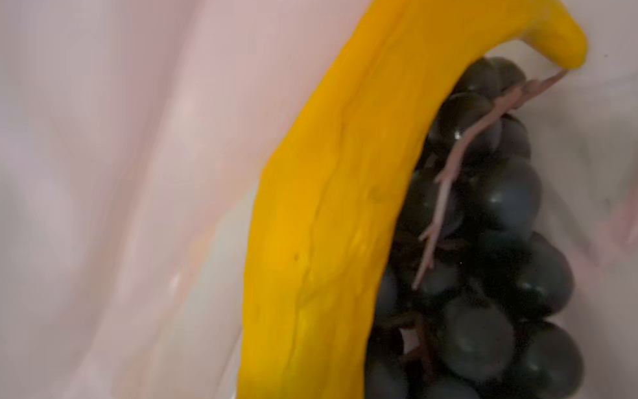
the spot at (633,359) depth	125 mm
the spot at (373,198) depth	84 mm
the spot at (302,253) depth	82 mm
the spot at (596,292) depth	134 mm
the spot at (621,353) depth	127 mm
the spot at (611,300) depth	131 mm
